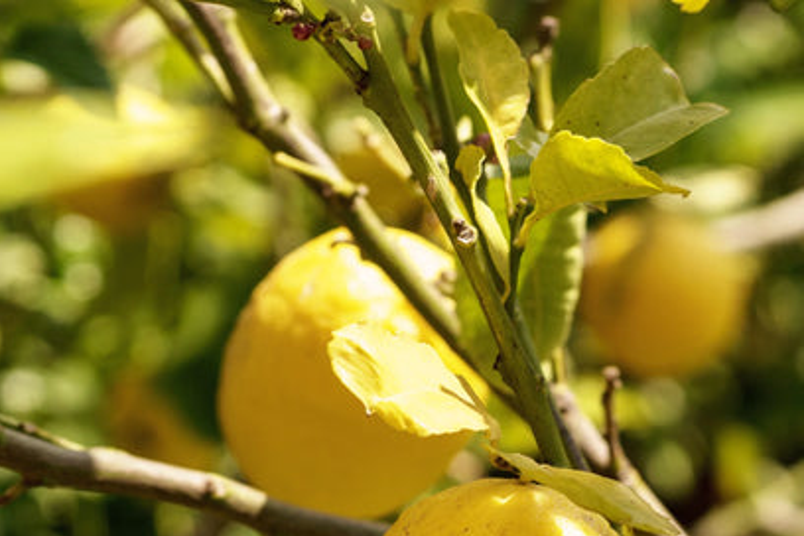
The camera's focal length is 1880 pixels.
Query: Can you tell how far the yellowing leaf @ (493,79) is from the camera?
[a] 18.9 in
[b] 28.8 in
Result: a
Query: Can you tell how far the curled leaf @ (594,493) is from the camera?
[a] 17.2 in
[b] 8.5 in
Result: a
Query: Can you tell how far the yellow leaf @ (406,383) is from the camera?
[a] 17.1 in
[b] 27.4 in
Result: a
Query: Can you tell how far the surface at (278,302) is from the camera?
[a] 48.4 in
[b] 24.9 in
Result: b
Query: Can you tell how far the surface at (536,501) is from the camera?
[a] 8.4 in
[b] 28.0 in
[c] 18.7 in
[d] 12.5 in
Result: c
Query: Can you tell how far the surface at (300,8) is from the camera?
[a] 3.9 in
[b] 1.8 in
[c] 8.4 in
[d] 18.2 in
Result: d
